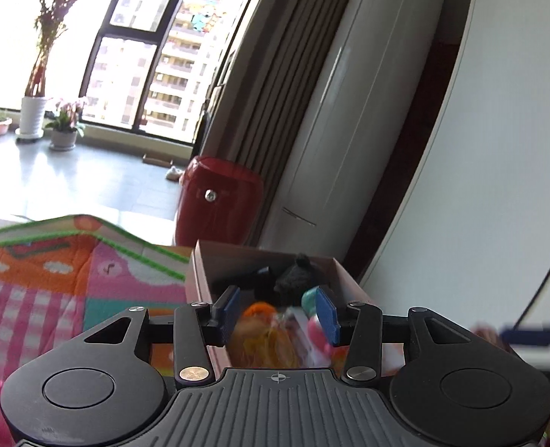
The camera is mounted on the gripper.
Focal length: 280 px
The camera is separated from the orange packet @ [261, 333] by 22 cm.
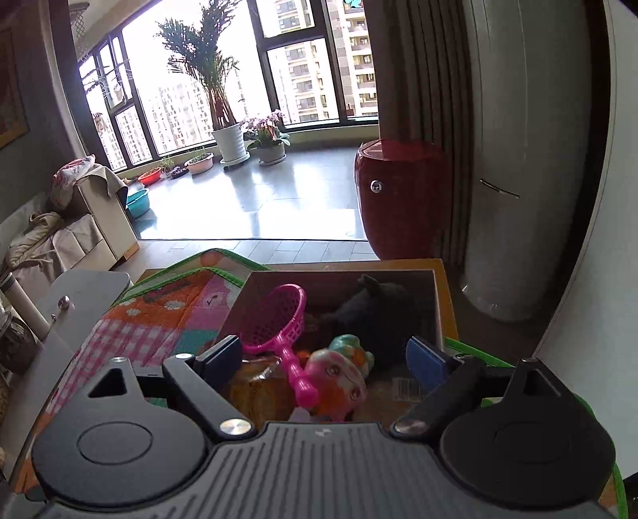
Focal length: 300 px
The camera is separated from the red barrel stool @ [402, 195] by 70 cm.
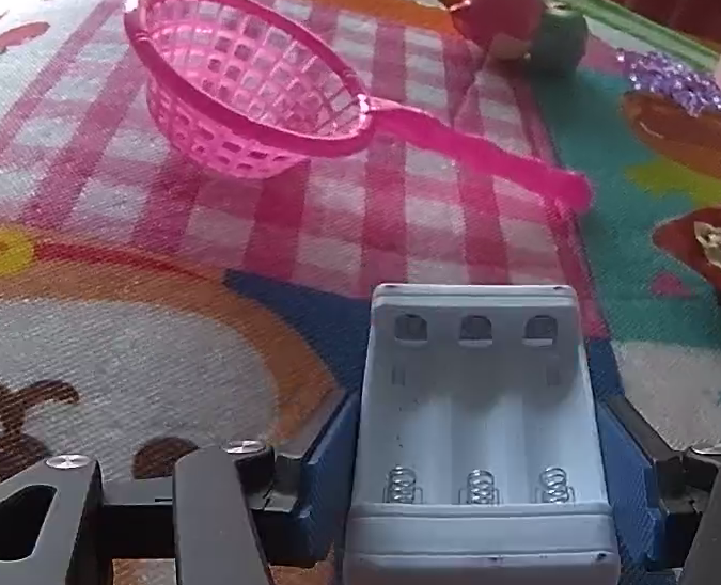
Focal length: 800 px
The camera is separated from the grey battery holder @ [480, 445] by 13 cm.
